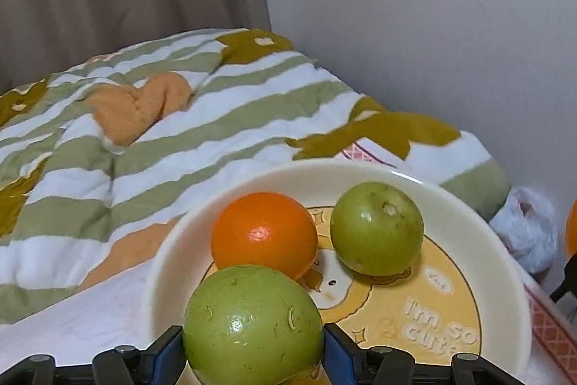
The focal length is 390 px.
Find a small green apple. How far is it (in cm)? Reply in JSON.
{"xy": [376, 227], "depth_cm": 19.0}
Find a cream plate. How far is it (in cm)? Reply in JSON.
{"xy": [478, 264], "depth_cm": 20.2}
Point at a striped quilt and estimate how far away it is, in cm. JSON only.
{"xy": [56, 172], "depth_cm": 55.7}
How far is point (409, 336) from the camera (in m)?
0.194
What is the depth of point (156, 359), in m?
0.111
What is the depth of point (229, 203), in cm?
23.3
